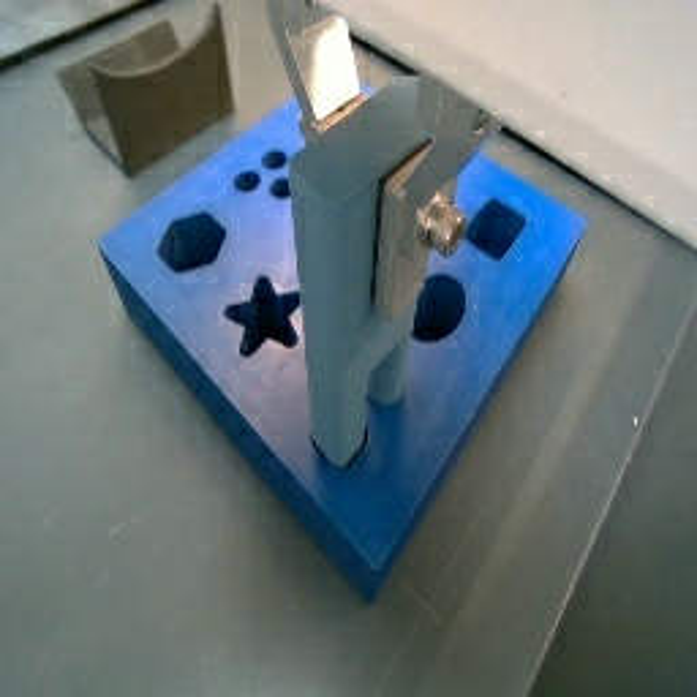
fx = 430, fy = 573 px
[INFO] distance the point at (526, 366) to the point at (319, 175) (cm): 22
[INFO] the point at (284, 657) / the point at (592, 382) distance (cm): 23
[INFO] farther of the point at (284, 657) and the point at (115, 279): point at (115, 279)
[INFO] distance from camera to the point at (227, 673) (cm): 20
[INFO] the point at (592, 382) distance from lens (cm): 28
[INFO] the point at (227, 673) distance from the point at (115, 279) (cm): 19
